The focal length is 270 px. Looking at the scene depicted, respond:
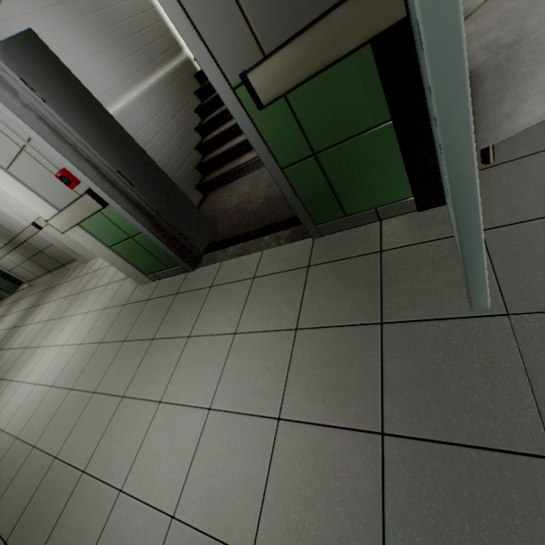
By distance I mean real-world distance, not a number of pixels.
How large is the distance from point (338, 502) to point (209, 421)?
82 centimetres

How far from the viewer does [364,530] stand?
0.95 m

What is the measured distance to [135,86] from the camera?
3.64m

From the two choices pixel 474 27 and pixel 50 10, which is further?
pixel 50 10

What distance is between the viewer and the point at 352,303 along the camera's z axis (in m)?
1.56

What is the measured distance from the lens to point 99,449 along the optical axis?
1.95m

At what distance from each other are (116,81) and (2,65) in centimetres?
189

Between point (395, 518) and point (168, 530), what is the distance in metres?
1.09

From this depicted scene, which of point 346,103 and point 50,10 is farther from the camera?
point 50,10

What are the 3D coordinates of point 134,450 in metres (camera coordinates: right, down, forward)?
(-0.89, 1.15, 1.76)

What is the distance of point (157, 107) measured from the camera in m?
3.89

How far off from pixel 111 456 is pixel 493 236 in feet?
8.69

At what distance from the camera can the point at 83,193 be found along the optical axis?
227 cm

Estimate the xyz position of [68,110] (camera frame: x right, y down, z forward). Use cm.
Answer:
(-158, -126, 212)

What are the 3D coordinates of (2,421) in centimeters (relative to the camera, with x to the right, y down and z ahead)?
(-311, 171, 314)

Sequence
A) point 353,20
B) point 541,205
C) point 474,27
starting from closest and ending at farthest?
point 353,20
point 541,205
point 474,27

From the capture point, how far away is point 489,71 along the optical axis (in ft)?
4.25

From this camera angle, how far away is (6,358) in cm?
463

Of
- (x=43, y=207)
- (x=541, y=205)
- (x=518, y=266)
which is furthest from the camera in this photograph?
(x=43, y=207)

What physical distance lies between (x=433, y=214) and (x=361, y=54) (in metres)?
0.95

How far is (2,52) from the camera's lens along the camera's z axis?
184 cm

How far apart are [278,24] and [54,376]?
3.91 m

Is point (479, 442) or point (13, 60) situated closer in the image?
point (479, 442)
